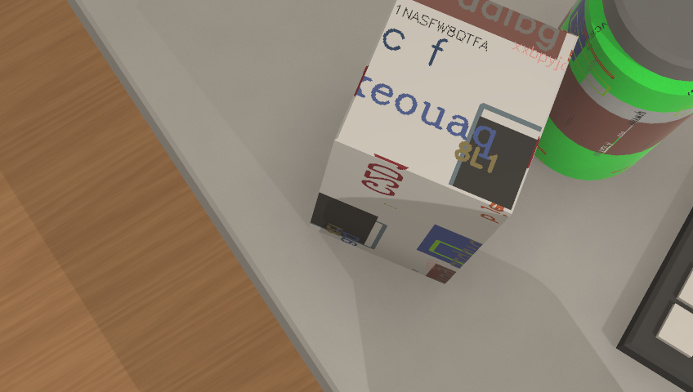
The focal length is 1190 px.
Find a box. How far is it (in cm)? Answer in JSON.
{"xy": [441, 131], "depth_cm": 38.8}
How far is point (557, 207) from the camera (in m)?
0.516
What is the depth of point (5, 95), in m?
1.316
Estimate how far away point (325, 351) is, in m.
0.490
